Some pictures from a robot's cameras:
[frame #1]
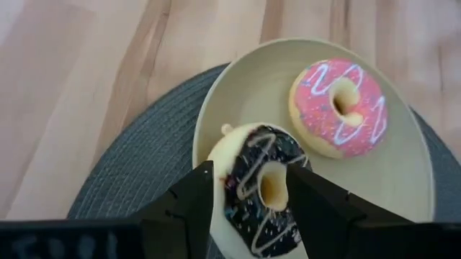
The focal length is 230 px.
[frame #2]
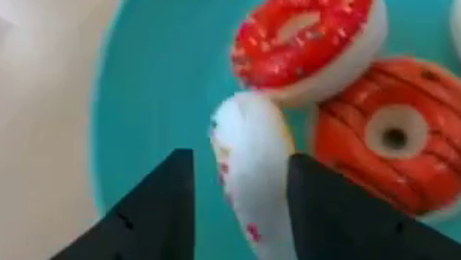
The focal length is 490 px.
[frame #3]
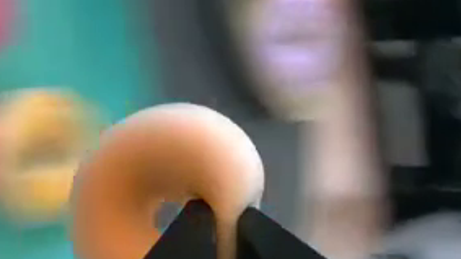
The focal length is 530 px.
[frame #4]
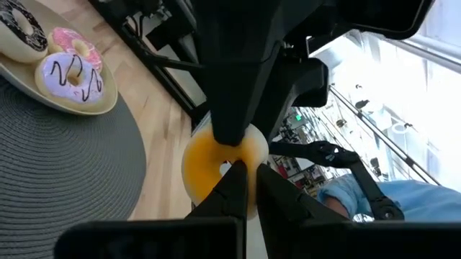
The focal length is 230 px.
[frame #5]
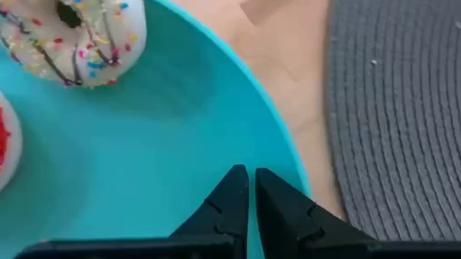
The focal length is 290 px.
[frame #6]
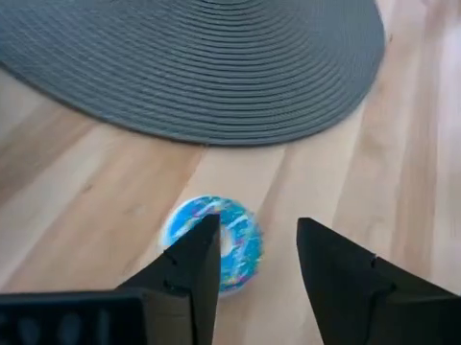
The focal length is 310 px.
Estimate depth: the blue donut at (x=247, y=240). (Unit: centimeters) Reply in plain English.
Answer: Depth: 14.9 cm.
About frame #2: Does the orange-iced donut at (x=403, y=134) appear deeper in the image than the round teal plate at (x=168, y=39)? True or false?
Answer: False
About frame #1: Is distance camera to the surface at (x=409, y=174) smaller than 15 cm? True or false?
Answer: False
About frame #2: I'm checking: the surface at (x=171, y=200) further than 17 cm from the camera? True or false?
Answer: False
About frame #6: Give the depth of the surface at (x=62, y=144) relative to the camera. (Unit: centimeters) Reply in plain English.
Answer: Roughly 15.7 cm from the viewpoint.
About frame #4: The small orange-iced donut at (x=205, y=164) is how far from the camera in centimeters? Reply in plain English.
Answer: Its depth is about 11.2 cm.
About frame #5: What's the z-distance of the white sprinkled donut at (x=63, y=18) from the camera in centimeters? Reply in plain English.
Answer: The depth is 8.7 cm.
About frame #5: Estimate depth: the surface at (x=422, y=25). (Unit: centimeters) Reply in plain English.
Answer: I'd say 15.0 cm.
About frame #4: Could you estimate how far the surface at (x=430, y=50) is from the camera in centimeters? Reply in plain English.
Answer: Looks like 311.9 cm.
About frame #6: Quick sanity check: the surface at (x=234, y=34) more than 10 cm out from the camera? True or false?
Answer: True
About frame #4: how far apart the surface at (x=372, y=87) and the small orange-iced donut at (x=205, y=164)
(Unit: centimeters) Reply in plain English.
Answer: Around 533.1 cm.
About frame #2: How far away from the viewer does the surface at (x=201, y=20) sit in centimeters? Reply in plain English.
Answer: About 17.7 cm.
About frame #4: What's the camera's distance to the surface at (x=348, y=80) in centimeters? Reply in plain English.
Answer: Roughly 471.8 cm from the viewpoint.
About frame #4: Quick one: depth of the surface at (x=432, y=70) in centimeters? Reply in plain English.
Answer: Somewhere near 341.3 cm.
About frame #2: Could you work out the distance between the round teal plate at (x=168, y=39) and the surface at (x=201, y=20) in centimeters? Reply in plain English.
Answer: Estimated: 1.5 cm.
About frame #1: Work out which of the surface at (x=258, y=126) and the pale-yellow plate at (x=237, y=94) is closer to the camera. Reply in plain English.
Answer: The nearer one is the surface at (x=258, y=126).
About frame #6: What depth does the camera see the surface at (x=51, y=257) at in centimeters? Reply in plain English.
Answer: 13.6 cm, roughly.
